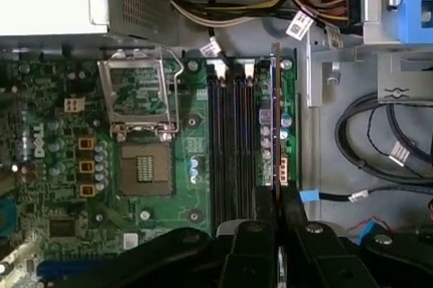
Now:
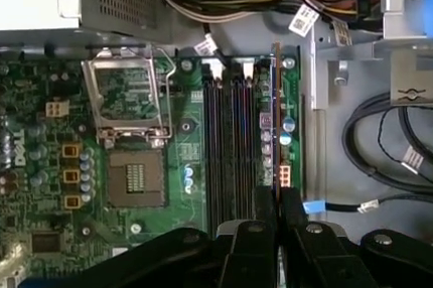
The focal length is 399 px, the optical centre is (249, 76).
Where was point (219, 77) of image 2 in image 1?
[222, 76]
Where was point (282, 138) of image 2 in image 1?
[280, 133]
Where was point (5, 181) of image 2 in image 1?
[26, 171]
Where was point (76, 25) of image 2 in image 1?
[104, 31]
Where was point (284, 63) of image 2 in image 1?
[282, 65]
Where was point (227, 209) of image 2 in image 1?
[228, 198]
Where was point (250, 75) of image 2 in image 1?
[250, 74]
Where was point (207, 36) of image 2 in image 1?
[212, 39]
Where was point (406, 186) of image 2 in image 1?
[393, 178]
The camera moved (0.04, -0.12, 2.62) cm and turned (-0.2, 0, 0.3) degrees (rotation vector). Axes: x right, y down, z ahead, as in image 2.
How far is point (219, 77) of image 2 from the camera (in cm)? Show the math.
Same point in image 1: (222, 76)
Lens distortion: small
Without the rotation = (222, 76) rotated by (0.2, 0, -0.3) degrees = (222, 75)
Parallax in x = 222 − 219 = 3 px, too small to triangulate
Estimated depth ≈ 26.9 cm
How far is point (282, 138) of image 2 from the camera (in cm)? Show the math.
Same point in image 1: (280, 133)
Lens distortion: small
Without the rotation = (280, 133) rotated by (0.2, 0, -0.3) degrees = (280, 131)
Parallax in y = 131 − 138 = -7 px, too small to triangulate
Estimated depth ≈ 27.5 cm
